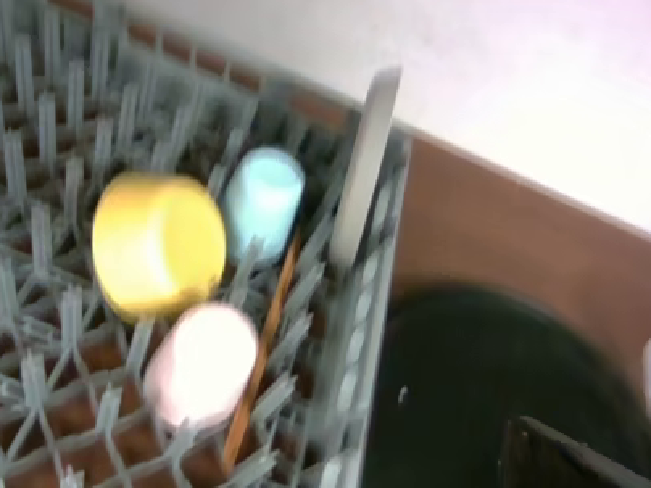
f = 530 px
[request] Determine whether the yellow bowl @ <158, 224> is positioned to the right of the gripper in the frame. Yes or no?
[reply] no
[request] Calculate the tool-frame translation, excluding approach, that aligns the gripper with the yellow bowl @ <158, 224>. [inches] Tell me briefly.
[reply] Shift 2.5 inches to the left and 2.5 inches down.
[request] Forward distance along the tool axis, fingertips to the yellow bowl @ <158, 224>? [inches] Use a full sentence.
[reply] In the pointing direction, the distance still to close between the jaws and the yellow bowl @ <158, 224> is 10.6 inches.
